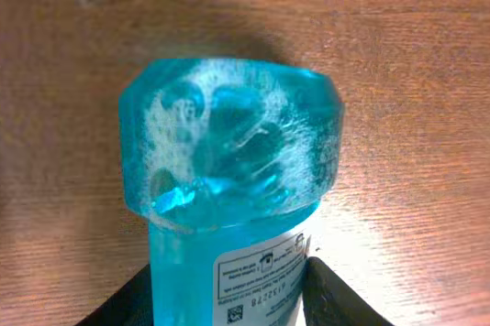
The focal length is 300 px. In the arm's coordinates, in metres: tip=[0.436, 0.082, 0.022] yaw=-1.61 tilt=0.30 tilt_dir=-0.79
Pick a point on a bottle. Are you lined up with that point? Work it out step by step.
Bottle: pixel (228, 157)
Going straight down, the gripper lands at: (232, 272)
Offset right in the image ≈ -0.005 m
Offset up in the image ≈ 0.042 m
Image right, in the arm's axes = (cos(yaw), sin(yaw)) = (cos(-1.61), sin(-1.61)) = (-0.039, -0.999)
Image up, in the arm's axes = (-sin(yaw), cos(yaw)) = (0.999, -0.039)
Move = offset right × image right + offset up × image up = -0.005 × (-0.039, -0.999) + 0.042 × (0.999, -0.039) = (0.042, 0.003) m
Goal = tip + move = (0.436, 0.082) + (0.042, 0.003) = (0.478, 0.085) m
Length of the move = √(0.042² + 0.003²) = 0.042 m
Lined up (within 0.02 m)? 0.042 ≥ 0.02, so no
